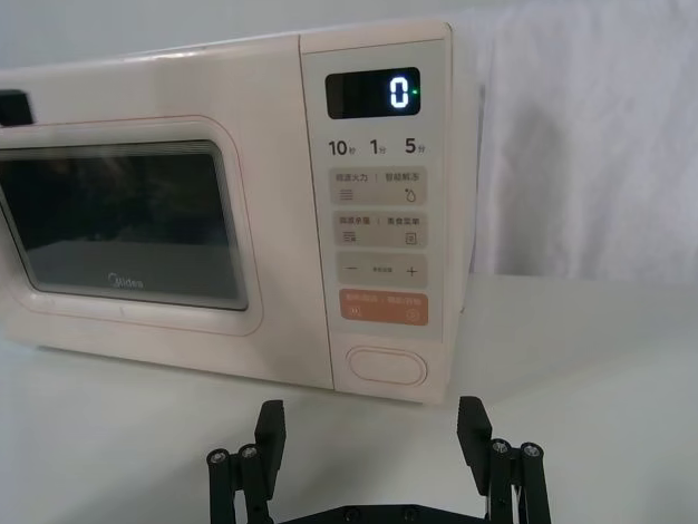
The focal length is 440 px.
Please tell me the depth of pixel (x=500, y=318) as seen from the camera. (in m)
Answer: 0.435 meters.
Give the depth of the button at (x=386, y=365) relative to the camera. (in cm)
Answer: 30.4 centimeters.
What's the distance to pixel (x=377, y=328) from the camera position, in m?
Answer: 0.294 meters.
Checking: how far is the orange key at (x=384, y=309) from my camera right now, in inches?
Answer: 11.3 inches.
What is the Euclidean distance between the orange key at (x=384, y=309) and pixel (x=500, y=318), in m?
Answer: 0.197 meters.
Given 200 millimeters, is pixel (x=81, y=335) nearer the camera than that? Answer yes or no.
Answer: No.
